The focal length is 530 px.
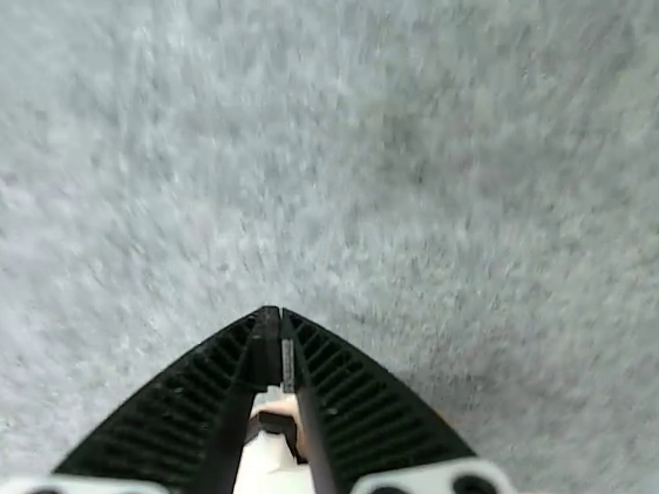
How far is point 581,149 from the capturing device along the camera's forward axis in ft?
0.53

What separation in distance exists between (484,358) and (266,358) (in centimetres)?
10.6

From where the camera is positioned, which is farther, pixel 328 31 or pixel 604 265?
pixel 604 265

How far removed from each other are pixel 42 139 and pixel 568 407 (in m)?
0.21

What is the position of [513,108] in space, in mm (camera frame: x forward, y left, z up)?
(152, -51, 39)

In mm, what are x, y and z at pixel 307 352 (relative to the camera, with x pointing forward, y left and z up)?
(117, 5, -23)

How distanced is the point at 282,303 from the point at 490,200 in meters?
0.07

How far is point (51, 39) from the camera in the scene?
0.13 m

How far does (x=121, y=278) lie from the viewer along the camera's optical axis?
171 mm

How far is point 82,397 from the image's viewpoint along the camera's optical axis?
197 millimetres

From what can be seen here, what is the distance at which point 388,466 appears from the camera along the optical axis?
84 mm

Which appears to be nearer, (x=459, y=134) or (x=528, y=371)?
(x=459, y=134)

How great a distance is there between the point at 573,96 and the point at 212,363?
0.12 m

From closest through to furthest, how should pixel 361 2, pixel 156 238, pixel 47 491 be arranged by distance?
1. pixel 47 491
2. pixel 361 2
3. pixel 156 238

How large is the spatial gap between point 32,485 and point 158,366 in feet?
0.40

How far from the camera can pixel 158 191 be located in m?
0.16

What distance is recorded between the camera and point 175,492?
0.08 metres

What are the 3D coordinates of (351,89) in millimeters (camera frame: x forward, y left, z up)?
(146, -6, 43)

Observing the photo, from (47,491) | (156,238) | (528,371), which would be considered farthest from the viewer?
(528,371)

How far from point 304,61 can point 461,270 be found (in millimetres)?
85

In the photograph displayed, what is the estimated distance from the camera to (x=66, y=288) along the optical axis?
17.1 cm

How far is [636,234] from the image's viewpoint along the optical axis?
177 mm

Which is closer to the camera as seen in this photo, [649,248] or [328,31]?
[328,31]
